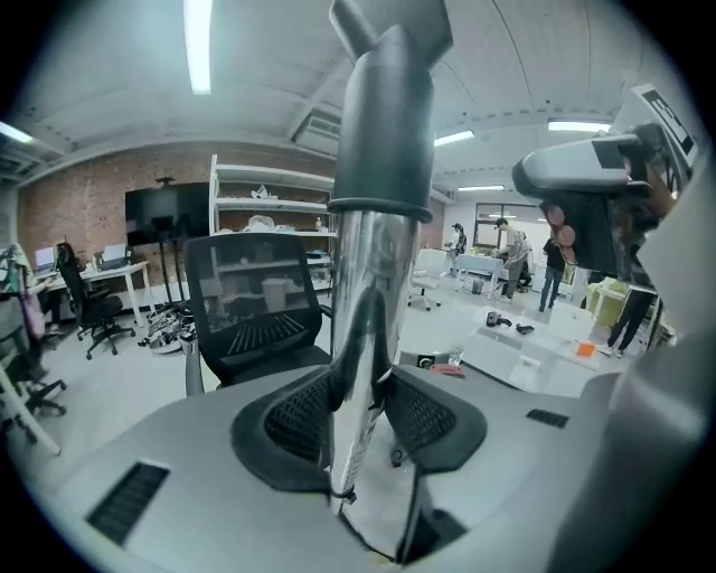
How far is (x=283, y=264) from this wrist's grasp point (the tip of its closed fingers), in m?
0.695

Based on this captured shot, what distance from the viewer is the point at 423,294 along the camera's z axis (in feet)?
9.156

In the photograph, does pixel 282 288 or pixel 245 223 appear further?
pixel 245 223

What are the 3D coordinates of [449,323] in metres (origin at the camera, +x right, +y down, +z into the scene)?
(1.300, 0.566, 2.181)

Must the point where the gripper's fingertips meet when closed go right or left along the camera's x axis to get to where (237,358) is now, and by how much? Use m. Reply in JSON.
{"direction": "left", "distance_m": 0.464}

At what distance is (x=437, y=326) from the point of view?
6.905ft

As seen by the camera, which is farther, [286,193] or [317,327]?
[286,193]

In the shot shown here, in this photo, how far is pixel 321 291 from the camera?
304.7 cm

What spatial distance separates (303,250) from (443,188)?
6.893m

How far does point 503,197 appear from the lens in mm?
4682

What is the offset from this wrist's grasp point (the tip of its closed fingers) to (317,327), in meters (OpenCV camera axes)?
(-0.192, 0.151, 0.662)

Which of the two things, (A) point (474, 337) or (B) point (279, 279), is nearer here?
(B) point (279, 279)

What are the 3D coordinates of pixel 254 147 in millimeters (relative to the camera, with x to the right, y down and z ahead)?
(-1757, -2360, 2194)

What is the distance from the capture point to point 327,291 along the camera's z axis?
3.053m

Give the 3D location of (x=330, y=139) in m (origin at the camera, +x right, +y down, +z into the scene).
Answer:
(-0.448, -2.500, 2.399)

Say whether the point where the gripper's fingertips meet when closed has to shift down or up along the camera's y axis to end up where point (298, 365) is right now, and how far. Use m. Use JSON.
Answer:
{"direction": "down", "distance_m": 0.300}

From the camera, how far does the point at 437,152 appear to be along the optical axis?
10.160 ft

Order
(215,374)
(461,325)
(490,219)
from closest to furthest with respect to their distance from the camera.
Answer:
1. (215,374)
2. (461,325)
3. (490,219)

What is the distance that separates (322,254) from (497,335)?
2.680 m

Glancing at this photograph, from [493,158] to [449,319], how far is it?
12.321 feet

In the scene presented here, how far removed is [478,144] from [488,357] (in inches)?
150.63

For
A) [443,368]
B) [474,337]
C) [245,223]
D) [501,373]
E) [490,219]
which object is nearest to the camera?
[443,368]

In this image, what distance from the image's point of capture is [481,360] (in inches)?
48.41

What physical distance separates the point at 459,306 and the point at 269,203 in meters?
3.538

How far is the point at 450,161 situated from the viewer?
3.409m

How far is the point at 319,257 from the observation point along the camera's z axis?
281.7 centimetres

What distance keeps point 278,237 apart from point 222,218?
2488mm
